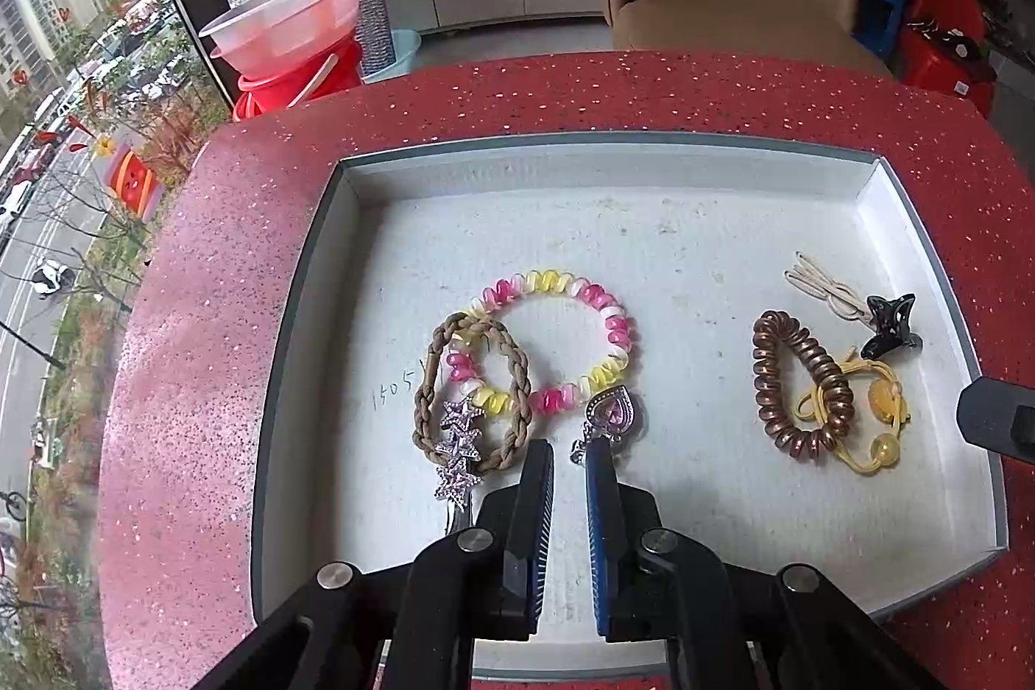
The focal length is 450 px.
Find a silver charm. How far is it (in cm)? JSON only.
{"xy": [609, 415], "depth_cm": 16.5}
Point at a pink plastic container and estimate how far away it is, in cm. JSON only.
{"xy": [302, 16], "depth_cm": 57.6}
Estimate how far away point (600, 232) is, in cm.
20.8
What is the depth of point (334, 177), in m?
0.189
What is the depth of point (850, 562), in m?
0.141
